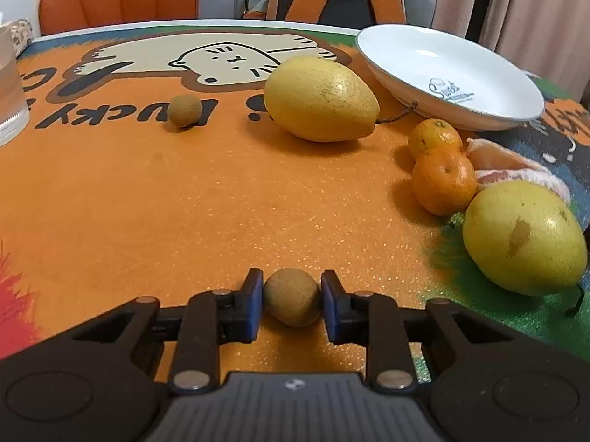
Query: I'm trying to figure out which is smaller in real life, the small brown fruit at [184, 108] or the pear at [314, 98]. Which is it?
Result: the small brown fruit
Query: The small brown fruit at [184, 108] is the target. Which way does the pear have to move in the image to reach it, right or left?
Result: left
